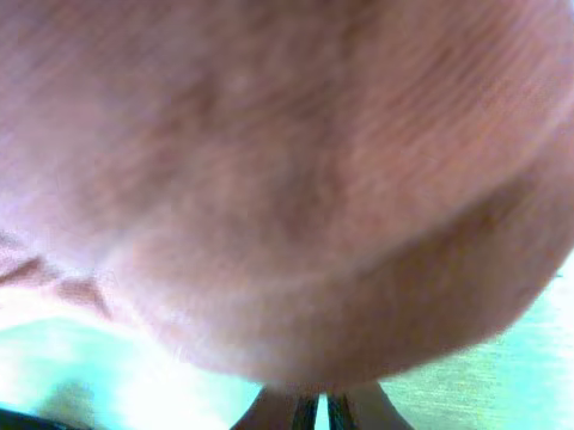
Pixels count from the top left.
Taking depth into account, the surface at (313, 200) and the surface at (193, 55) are 4 centimeters apart.
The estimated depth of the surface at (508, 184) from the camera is 8 centimeters.
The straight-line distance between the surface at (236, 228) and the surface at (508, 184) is 7 centimeters.
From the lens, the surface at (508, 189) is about 8 centimeters away.
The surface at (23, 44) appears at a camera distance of 10 centimeters.
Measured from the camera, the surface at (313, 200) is 9 centimeters away.
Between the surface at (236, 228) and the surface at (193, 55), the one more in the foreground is the surface at (193, 55).
